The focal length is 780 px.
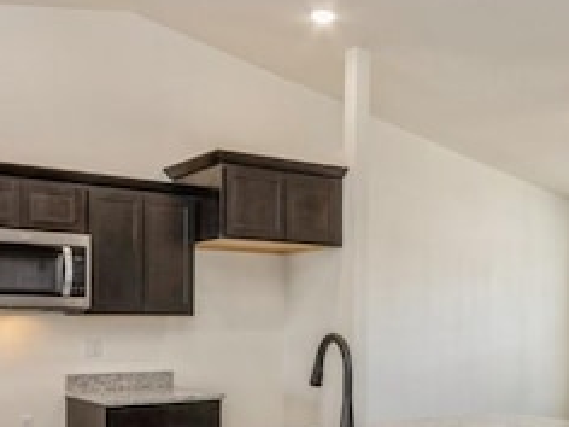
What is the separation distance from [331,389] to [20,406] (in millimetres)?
1991

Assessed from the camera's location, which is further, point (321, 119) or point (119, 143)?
point (321, 119)

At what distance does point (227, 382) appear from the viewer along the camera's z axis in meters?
5.30

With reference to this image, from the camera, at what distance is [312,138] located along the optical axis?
599 cm

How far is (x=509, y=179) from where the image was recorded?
7379 millimetres

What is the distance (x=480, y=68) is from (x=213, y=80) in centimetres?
173

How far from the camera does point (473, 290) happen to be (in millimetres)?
6947

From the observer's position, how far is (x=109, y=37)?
5.09m

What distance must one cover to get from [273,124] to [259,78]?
1.09 ft

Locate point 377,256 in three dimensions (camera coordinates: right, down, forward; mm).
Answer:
(712, 363, 6258)

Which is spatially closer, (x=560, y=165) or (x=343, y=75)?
(x=343, y=75)

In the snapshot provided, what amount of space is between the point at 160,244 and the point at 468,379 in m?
3.33

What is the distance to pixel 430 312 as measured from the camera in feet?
21.5

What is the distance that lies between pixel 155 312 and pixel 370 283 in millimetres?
2048

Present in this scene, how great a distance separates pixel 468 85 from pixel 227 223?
1.87 metres

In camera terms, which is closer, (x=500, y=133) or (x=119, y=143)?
(x=119, y=143)

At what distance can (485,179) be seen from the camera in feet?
23.5

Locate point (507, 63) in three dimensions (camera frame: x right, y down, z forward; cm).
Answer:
(129, -84, 494)

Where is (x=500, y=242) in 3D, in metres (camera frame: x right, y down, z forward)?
(1.90, 0.29, 7.24)

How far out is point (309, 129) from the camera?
5.99 m

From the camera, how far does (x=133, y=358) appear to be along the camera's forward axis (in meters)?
4.91
